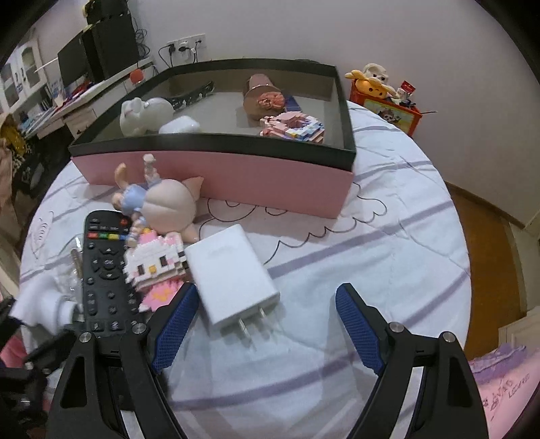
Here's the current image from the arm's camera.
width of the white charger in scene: 3.8 cm
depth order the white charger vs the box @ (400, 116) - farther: The box
